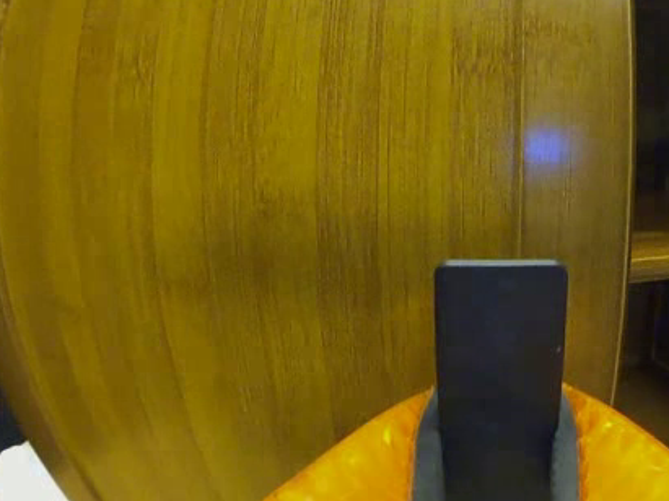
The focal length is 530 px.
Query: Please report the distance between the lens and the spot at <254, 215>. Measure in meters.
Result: about 0.168 m
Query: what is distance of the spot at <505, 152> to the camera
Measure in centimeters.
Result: about 13.8 cm
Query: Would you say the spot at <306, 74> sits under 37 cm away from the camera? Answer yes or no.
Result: yes
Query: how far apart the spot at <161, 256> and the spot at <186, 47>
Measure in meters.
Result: about 0.081 m
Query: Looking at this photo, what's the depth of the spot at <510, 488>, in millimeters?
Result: about 103 mm
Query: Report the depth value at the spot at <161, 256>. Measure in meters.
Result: about 0.183 m
